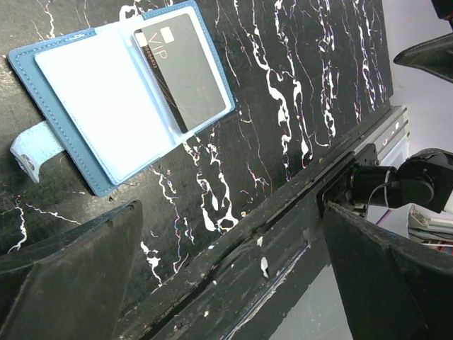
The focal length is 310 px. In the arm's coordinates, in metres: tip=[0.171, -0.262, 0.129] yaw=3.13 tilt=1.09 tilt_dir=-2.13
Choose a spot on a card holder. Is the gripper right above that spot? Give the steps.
Card holder: pixel (84, 71)
Going straight down, the gripper lands at: (123, 193)
Offset right in the picture ≈ -0.032 m
Offset up in the picture ≈ 0.084 m
Picture right, in the arm's axes = (cos(yaw), sin(yaw)) = (cos(3.13), sin(3.13)) = (-1.000, 0.012)
Picture up, in the arm's axes = (-sin(yaw), cos(yaw)) = (-0.012, -1.000)
Move = offset right × picture right + offset up × picture up = -0.032 × (-1.000, 0.012) + 0.084 × (-0.012, -1.000) = (0.031, -0.084) m
New position = tip + move = (0.171, -0.262) + (0.031, -0.084) = (0.202, -0.346) m
Distance to move = √(0.031² + (-0.084)²) = 0.090 m
Lined up (within 0.02 m)? 0.090 ≥ 0.02, so no
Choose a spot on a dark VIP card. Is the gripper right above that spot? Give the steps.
Dark VIP card: pixel (174, 53)
Going straight down, the gripper lands at: (123, 193)
Offset right in the picture ≈ 0.036 m
Offset up in the picture ≈ 0.111 m
Picture right, in the arm's axes = (cos(yaw), sin(yaw)) = (cos(3.13), sin(3.13)) = (-1.000, 0.012)
Picture up, in the arm's axes = (-sin(yaw), cos(yaw)) = (-0.012, -1.000)
Move = offset right × picture right + offset up × picture up = 0.036 × (-1.000, 0.012) + 0.111 × (-0.012, -1.000) = (-0.037, -0.111) m
New position = tip + move = (0.171, -0.262) + (-0.037, -0.111) = (0.134, -0.373) m
Distance to move = √((-0.037)² + (-0.111)²) = 0.117 m
Lined up (within 0.02 m)? 0.117 ≥ 0.02, so no
